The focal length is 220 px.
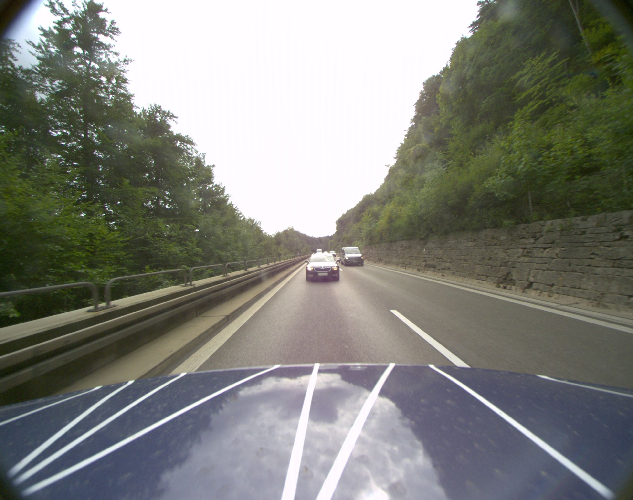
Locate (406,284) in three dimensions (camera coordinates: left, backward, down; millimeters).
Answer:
(-4149, -10381, 1497)

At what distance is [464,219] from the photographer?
419 inches

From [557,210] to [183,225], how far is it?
21154mm

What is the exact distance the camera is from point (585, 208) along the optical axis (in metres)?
6.70

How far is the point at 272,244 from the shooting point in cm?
3892

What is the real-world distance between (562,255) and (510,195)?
3009 millimetres

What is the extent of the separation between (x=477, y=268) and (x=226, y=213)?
30.9 m

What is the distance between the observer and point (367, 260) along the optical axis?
29672 millimetres

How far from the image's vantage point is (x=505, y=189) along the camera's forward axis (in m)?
7.76

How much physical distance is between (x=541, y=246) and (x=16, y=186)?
14508 mm

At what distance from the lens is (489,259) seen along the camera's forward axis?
8.74 m

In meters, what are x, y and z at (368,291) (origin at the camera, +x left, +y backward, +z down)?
(-2.04, -9.00, 1.56)

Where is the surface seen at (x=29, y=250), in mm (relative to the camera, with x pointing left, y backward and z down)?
(8538, -6580, -54)

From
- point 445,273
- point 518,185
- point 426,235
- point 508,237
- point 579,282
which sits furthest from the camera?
point 426,235

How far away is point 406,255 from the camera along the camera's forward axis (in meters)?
17.2

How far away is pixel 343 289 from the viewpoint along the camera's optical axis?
30.9 feet

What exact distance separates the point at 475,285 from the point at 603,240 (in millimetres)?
4121

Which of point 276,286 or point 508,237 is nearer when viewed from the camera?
point 508,237

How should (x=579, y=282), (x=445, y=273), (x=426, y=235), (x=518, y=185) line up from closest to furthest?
(x=579, y=282), (x=518, y=185), (x=445, y=273), (x=426, y=235)

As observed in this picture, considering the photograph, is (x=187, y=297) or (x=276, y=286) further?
(x=276, y=286)

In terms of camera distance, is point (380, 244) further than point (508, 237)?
Yes

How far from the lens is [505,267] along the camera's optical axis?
26.1 feet

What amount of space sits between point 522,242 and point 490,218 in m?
1.88
